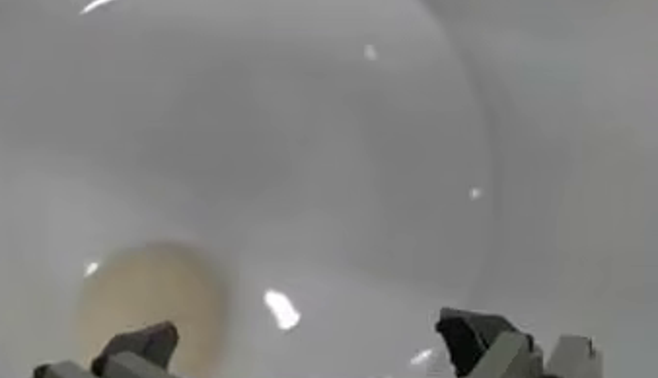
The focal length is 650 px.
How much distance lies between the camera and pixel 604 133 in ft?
1.410

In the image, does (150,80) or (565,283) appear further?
(565,283)

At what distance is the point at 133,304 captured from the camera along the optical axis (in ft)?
1.132

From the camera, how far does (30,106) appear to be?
34.3 cm

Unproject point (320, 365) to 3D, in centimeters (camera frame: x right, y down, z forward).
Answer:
(-0.6, 10.4, 38.5)

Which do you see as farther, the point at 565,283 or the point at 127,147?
the point at 565,283

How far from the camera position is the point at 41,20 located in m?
0.339

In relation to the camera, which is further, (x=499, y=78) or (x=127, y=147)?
(x=499, y=78)

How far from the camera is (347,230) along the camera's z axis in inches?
15.31

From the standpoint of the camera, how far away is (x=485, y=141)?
398 millimetres

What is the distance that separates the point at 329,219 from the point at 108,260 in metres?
0.131

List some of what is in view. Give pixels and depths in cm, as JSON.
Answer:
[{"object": "plate", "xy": [215, 65], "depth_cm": 37.0}]

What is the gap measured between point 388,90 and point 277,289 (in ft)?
0.444

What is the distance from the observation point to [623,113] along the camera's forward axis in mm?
433

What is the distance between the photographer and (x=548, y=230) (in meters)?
0.421

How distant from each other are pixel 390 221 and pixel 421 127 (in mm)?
59

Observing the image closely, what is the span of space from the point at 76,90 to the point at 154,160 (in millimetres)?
58

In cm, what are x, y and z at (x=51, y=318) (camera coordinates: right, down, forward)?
(-15.6, 7.2, 35.1)
